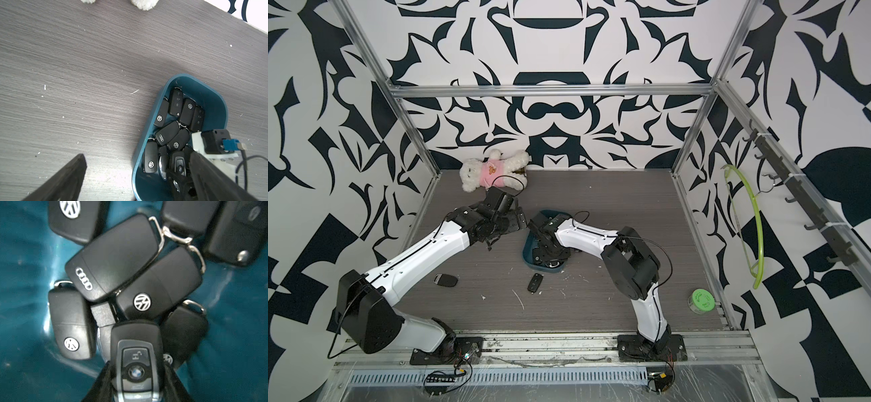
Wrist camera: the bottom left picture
> Please say distance from gripper finger tip until the storage box at (20, 270). [cm] No need to be exact.
11 centimetres
